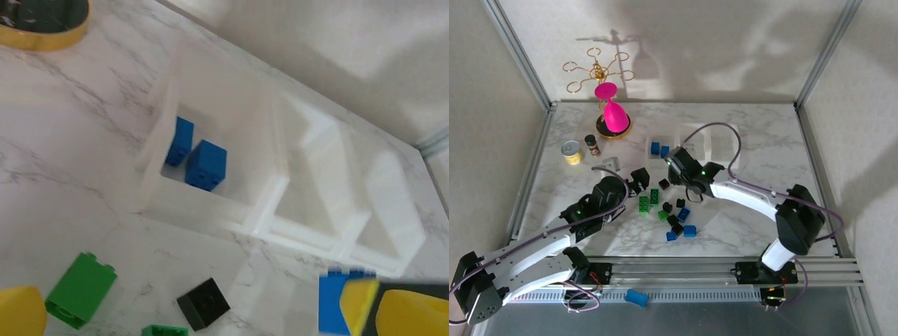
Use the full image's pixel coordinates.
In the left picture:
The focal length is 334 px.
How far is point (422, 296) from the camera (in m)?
0.086
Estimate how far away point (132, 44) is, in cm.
41.6
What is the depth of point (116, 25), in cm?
41.6
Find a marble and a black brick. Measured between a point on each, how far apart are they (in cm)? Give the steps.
Marble: pixel (38, 171), depth ≈ 27.8 cm
Black brick: pixel (204, 302), depth ≈ 27.9 cm
Offset across the image ≈ 17.8 cm
Depth offset = 27.9 - 27.8 = 0.1 cm
Straight-line distance = √(offset across the image² + depth offset²) = √(17.8² + 0.1²) = 17.8 cm
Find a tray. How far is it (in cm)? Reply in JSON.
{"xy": [277, 183], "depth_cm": 31.5}
